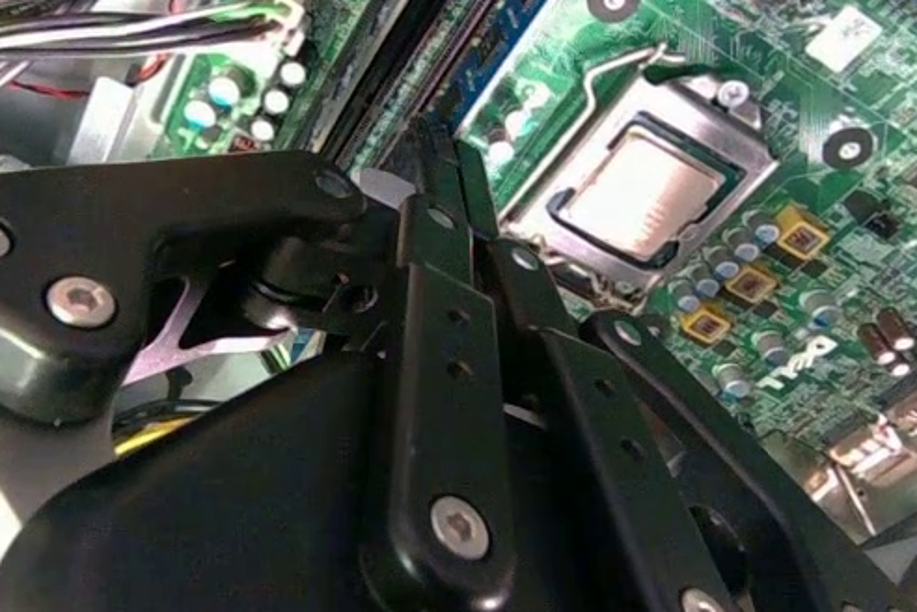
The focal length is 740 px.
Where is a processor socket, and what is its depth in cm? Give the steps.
Location: (634, 187)
Endpoints: (567, 258), (715, 106)
Size in pixels = √((715 − 567)² + (258 − 106)²) = 212 px
True size ≈ 5.6 cm
Depth = focal length × true size / size in pixels = 740 × 5.6 / 212 = 19.5 cm
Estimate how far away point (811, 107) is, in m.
0.182
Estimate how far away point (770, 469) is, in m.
0.102
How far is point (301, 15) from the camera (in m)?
0.157
